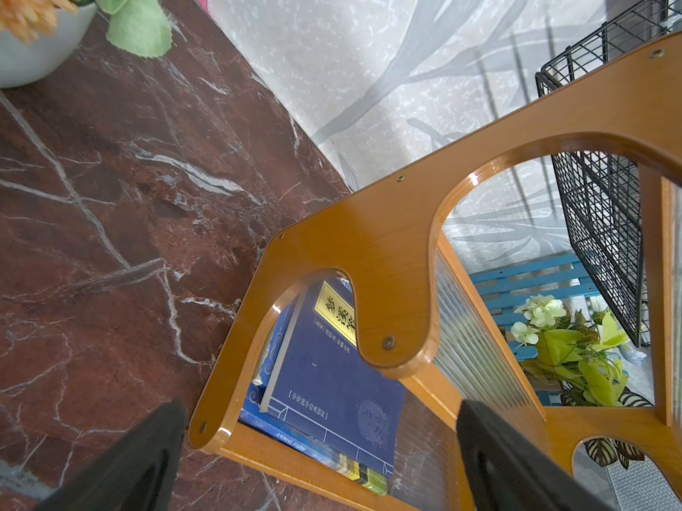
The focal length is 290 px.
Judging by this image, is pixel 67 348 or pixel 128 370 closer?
pixel 67 348

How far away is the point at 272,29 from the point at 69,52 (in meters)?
0.268

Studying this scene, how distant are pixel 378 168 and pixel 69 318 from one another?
451 mm

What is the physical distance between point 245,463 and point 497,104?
0.487 metres

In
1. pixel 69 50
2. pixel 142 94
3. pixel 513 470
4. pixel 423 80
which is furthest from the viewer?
pixel 423 80

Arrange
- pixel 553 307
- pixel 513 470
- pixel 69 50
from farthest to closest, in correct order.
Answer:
1. pixel 553 307
2. pixel 69 50
3. pixel 513 470

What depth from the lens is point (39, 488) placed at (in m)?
0.132

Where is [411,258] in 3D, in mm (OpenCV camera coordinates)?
(39, 2, 164)

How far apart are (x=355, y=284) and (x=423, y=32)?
1.094ft

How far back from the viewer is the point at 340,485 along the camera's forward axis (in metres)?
0.266

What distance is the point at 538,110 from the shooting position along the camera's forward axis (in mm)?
176

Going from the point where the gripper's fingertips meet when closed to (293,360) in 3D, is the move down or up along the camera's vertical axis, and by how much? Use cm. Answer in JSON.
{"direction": "down", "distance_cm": 2.8}

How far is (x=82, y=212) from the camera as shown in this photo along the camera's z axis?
17.5 cm

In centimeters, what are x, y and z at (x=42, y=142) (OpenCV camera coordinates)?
(-18.8, -6.7, 16.7)

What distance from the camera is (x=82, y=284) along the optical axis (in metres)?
0.166

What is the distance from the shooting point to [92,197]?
182mm

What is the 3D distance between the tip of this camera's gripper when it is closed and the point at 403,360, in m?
0.050

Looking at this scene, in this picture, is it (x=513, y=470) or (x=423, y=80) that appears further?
(x=423, y=80)

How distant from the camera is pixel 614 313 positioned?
0.441 m

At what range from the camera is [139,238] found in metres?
0.199

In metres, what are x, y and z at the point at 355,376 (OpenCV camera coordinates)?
(0.013, 0.112, 0.286)

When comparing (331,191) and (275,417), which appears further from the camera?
(331,191)

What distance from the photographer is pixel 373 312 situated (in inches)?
6.16

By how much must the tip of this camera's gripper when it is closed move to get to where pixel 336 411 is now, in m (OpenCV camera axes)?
(0.002, 0.080, 0.160)

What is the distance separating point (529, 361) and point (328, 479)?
0.498 metres

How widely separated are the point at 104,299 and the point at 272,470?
0.164m

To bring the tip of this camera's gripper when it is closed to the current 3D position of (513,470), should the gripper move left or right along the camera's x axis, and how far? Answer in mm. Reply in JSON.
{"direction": "right", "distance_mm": 48}
